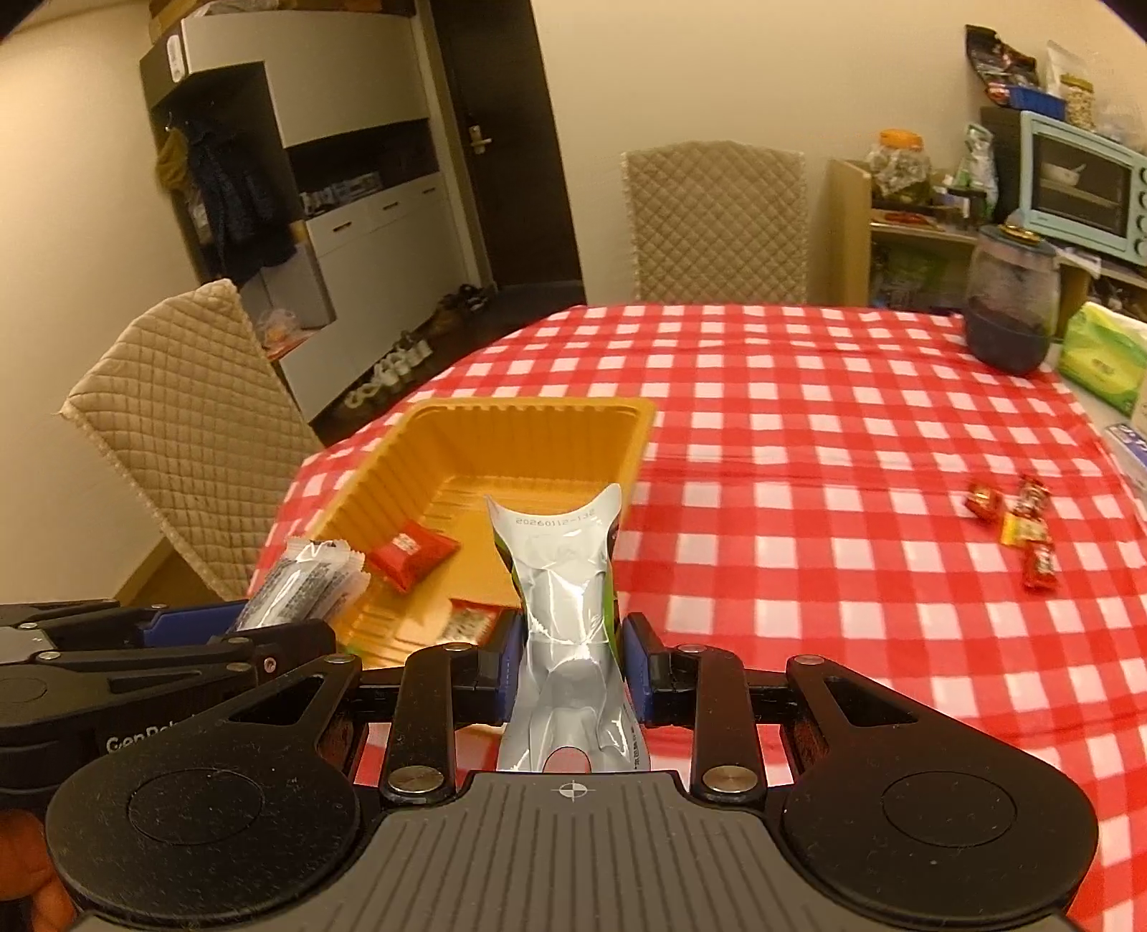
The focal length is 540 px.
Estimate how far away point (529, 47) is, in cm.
224.9
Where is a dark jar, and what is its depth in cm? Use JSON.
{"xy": [1011, 309], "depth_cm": 42.3}
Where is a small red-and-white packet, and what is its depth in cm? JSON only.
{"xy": [470, 621], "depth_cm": 31.3}
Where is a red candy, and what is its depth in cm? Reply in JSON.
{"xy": [413, 553], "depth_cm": 36.8}
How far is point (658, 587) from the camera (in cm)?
34.2
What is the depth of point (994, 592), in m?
0.275
